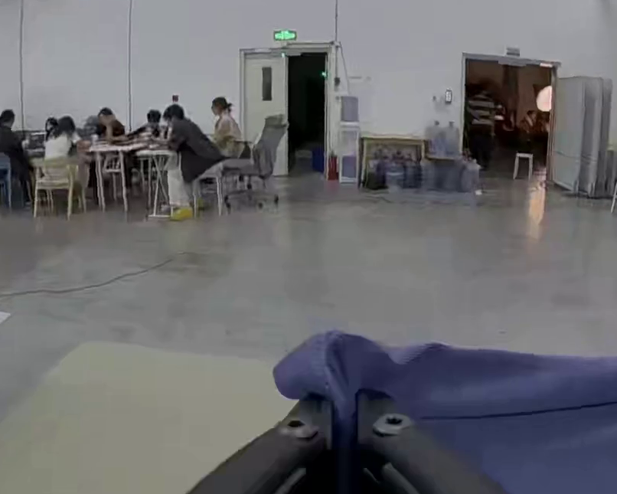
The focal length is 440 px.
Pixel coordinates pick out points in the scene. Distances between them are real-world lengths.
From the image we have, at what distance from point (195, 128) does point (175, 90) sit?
2642 millimetres

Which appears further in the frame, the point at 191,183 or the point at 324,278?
the point at 191,183

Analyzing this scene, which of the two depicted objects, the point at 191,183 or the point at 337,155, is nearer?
the point at 191,183

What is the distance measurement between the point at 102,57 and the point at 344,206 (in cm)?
492.3

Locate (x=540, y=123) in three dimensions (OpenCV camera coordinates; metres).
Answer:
(3.976, -2.071, 6.573)

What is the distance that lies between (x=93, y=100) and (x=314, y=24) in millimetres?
3921

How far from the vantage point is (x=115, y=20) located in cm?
614.9

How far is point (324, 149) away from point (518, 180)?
3.299 m

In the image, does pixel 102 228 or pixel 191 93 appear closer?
pixel 102 228

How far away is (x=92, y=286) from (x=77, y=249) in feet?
2.957

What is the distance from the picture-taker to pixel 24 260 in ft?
10.603

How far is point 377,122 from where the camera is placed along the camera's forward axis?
20.898 feet

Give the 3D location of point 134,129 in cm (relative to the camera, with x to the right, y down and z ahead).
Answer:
(-291.6, -190.2, 670.6)

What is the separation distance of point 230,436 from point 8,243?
3.852 m

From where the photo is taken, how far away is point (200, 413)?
96.9cm

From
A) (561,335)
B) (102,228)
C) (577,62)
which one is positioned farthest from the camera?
(577,62)

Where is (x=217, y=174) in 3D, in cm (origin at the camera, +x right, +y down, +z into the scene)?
(-97.5, -76.0, 451.4)

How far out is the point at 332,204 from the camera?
5134mm

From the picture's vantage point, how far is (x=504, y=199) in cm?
541.8

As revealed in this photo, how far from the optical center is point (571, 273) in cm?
302.1

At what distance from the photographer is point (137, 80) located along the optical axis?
21.149ft

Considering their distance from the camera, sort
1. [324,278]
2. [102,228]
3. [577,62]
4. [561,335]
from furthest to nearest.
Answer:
[577,62] → [102,228] → [324,278] → [561,335]

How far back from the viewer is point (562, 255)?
11.154 ft
